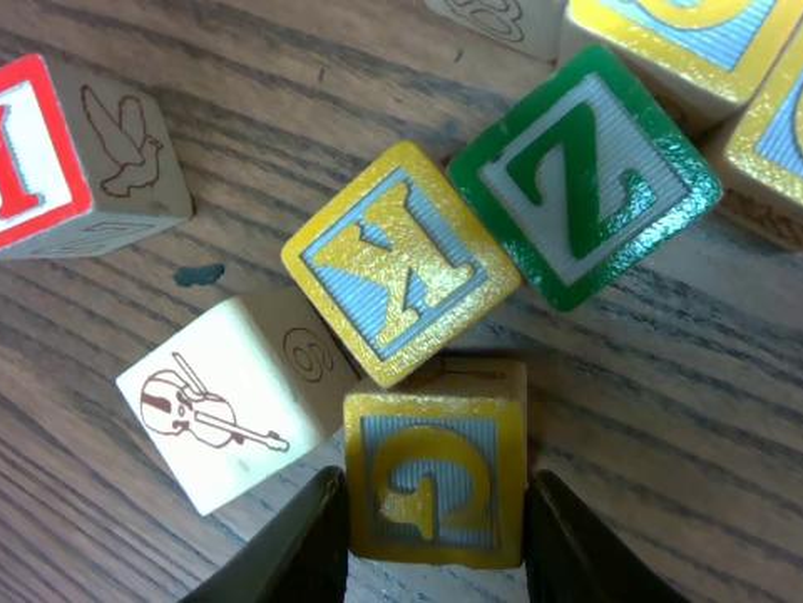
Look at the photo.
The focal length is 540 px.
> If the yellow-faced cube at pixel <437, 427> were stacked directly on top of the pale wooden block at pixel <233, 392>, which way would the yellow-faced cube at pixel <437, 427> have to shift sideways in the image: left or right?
Left.
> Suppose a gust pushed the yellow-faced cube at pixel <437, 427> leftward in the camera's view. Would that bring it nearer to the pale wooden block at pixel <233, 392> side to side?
Yes.
